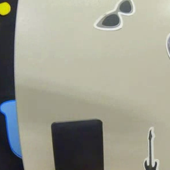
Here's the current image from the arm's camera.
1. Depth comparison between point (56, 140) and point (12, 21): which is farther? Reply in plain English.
Point (12, 21) is deeper.
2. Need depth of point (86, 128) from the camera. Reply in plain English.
Around 4.1 inches.
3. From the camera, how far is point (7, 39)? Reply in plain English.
Close to 30.1 inches.
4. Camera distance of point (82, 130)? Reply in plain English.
Point (82, 130) sits about 4.1 inches away.
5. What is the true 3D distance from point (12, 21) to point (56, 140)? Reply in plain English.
That's roughly 33.0 inches.
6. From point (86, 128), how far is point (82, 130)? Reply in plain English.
The distance is about 0.1 inches.
